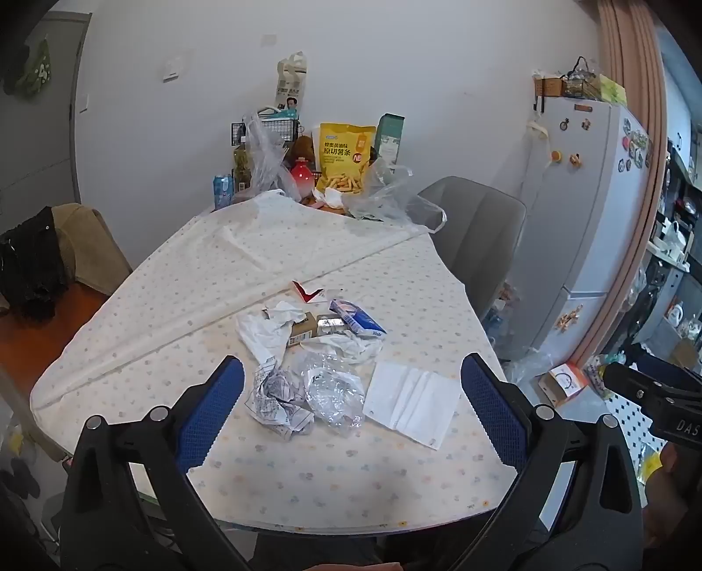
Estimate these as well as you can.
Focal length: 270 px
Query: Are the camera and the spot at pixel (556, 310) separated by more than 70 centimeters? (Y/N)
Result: Y.
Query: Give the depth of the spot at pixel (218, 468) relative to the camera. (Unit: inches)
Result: 7.4 inches, roughly.
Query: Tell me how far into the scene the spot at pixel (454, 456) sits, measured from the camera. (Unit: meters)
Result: 0.224 meters.
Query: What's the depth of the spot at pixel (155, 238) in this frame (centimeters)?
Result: Estimated at 118.9 centimeters.
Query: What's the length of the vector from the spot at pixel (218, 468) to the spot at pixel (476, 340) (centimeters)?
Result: They're about 38.7 centimeters apart.
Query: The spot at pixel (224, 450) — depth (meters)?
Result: I'd say 0.206 meters.
